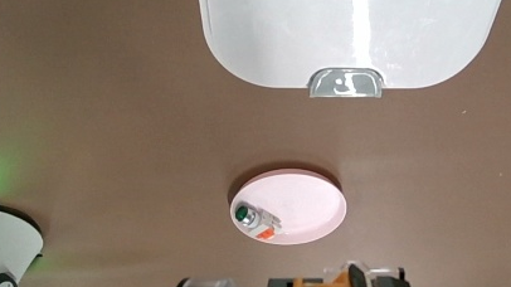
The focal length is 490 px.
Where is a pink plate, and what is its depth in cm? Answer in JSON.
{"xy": [307, 203], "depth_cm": 77.7}
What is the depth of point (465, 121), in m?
0.694
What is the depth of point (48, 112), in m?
0.618
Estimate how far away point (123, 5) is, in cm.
52.4
